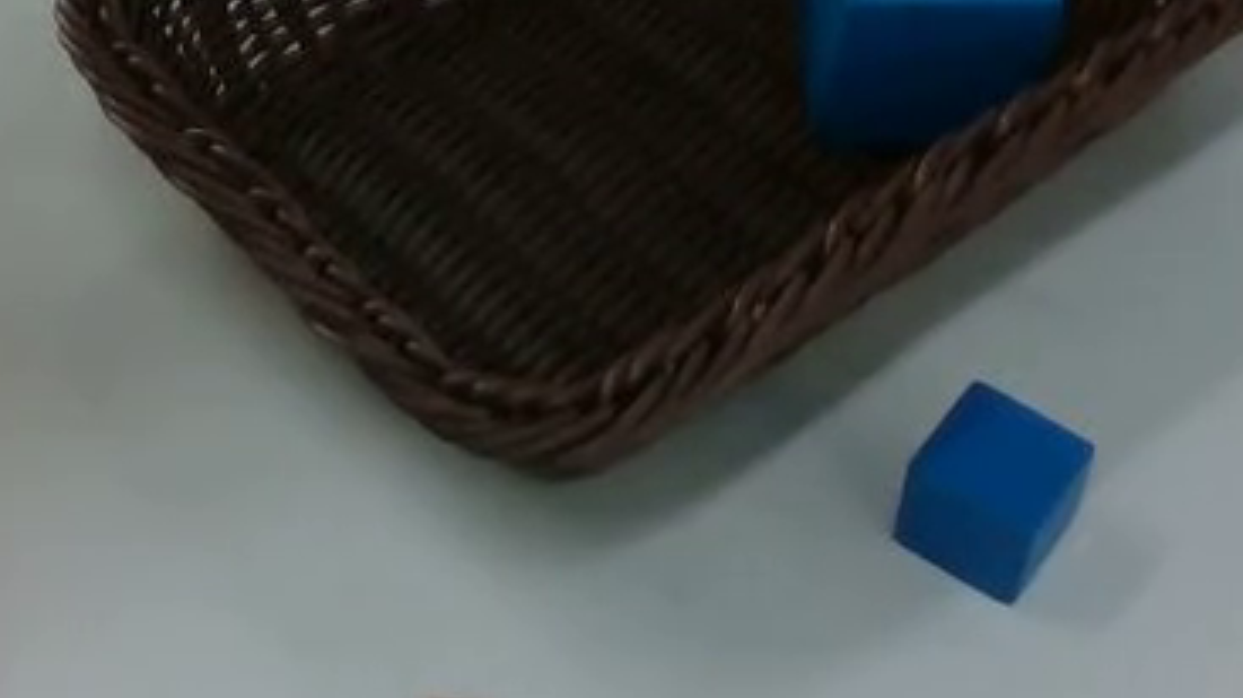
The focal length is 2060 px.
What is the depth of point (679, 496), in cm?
47.2
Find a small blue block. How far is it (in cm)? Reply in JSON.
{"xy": [997, 476], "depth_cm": 43.7}
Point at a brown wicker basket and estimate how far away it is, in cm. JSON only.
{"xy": [455, 42], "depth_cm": 56.0}
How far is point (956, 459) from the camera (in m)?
0.44
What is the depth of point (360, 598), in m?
0.46
